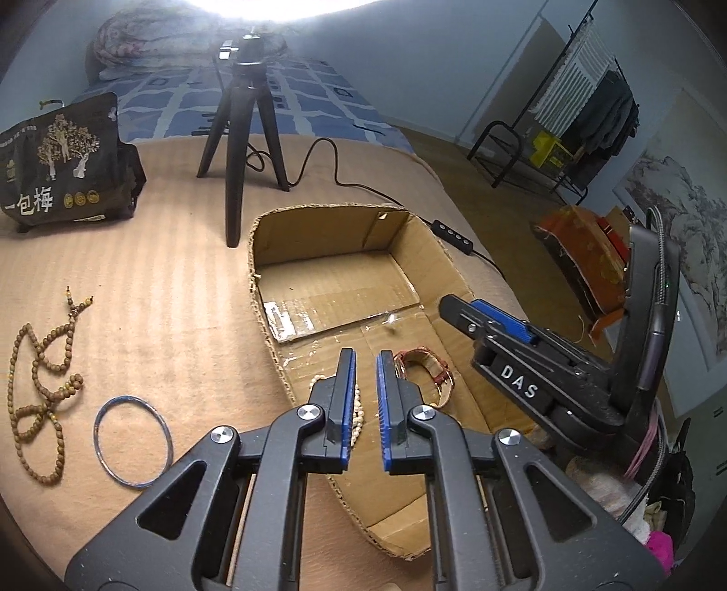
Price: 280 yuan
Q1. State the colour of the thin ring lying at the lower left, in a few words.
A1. Blue

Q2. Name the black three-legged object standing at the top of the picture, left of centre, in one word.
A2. Tripod

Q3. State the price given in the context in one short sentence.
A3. The price is 280 yuan.

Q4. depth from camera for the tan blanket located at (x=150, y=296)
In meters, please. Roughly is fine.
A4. Approx. 0.19 meters

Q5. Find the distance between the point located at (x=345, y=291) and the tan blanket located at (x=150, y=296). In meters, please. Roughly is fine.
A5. Approx. 0.18 meters

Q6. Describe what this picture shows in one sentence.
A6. A gripper reaches over an open cardboard box holding a beaded string and a band-like loop, with a beaded necklace, a blue ring, a black bag and a tripod on the tan surface around it.

